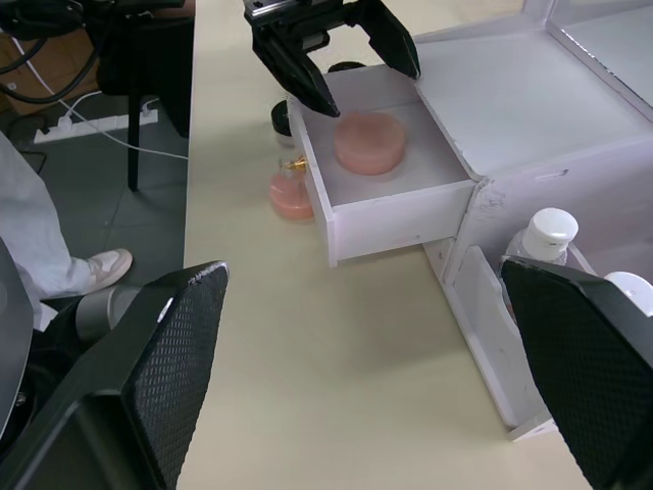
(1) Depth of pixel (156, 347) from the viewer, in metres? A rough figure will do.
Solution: Around 0.06 m.
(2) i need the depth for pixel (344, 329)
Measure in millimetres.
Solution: Around 299 mm.
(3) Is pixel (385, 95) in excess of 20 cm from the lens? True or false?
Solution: True.
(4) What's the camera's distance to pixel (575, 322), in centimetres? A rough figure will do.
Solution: Around 7 cm.
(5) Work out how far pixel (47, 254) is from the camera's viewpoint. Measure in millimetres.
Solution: Around 944 mm.
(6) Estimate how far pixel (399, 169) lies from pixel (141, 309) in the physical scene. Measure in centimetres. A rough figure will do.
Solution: Around 25 cm.
